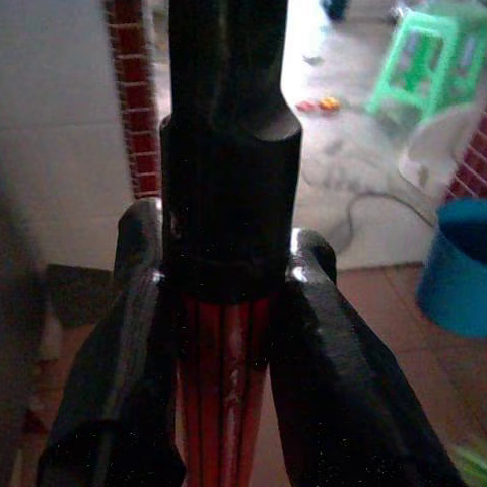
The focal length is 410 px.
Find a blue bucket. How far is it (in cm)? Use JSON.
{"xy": [472, 266], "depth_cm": 85.2}
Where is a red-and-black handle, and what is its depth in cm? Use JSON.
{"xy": [220, 386], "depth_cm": 8.8}
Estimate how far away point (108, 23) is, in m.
0.697
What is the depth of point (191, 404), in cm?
9.6
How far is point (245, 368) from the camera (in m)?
0.086
